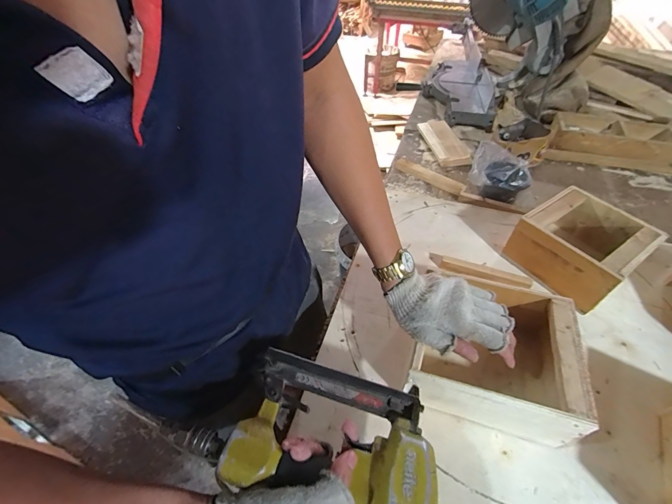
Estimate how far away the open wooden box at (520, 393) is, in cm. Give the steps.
Edges: (410, 372), (589, 373)
Physical size ≈ 25.3 cm
Apparent size = √((589 - 410)² + (373 - 372)²) = 179 px
Focal length ≈ 320 px
Depth = focal length · physical size / apparent size = 320 · 25.3 / 179 = 45.2 cm
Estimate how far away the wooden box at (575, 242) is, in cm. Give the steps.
Edges: (533, 209), (626, 278)
Physical size ≈ 21.2 cm
Apparent size = √((626 - 533)² + (278 - 209)²) = 116 px
Depth = focal length · physical size / apparent size = 320 · 21.2 / 116 = 58.5 cm
